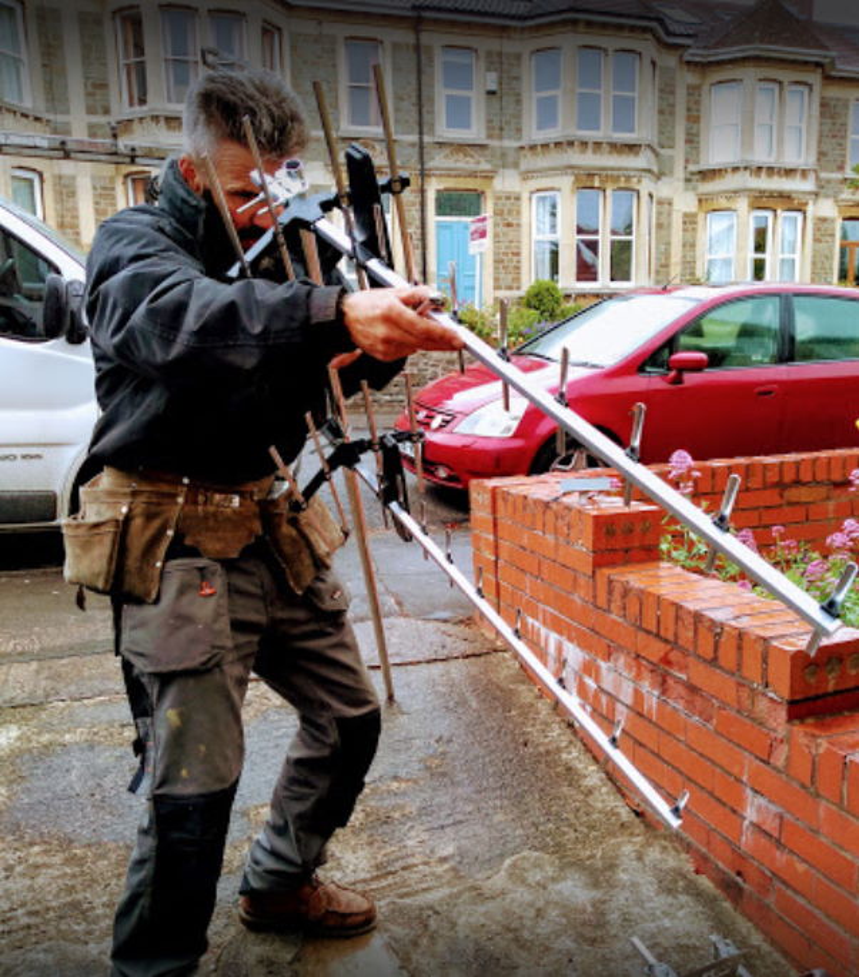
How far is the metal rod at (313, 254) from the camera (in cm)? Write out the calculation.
Edges: (307, 230), (316, 284)
Real span ≈ 13.0 cm
Span in pixels = sqrt((316 - 307)^2 + (284 - 230)^2) = 55 px
Focal length ≈ 850 px
Depth = focal length * real span / span in pixels = 850 * 13.0 / 55 = 200.9 cm
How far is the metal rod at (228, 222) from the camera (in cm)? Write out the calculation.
Edges: (209, 155), (237, 277)
Real span ≈ 26.0 cm
Span in pixels = sqrt((237 - 209)^2 + (277 - 155)^2) = 125 px
Depth = focal length * real span / span in pixels = 850 * 26.0 / 125 = 176.8 cm
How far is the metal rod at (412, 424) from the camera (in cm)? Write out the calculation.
Edges: (406, 368), (417, 495)
Real span ≈ 33.6 cm
Span in pixels = sqrt((417 - 406)^2 + (495 - 368)^2) = 127 px
Depth = focal length * real span / span in pixels = 850 * 33.6 / 127 = 224.9 cm
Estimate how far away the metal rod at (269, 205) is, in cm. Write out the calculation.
Edges: (246, 116), (246, 274)
Real span ≈ 33.1 cm
Span in pixels = 274 - 116 = 158 px
Depth = focal length * real span / span in pixels = 850 * 33.1 / 158 = 178.1 cm
